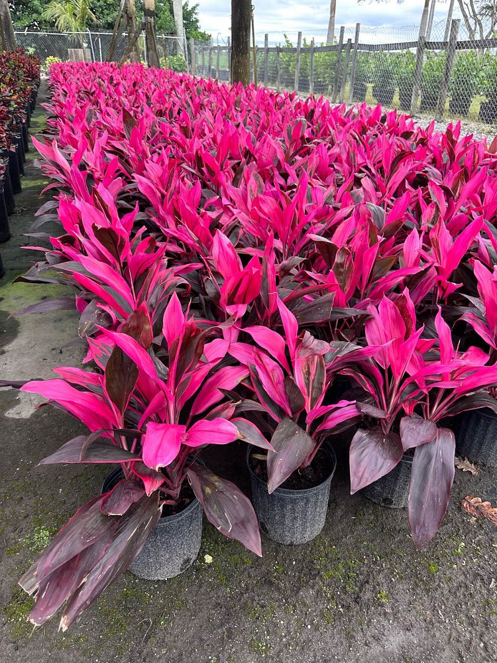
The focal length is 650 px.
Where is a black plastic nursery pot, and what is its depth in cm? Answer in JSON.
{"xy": [167, 540], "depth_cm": 188.5}
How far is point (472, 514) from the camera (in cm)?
222.3
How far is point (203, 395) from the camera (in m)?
1.681
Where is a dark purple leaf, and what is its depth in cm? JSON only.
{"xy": [430, 486], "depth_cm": 167.8}
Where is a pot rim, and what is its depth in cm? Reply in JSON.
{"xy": [162, 519], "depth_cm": 183.2}
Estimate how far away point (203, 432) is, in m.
1.538
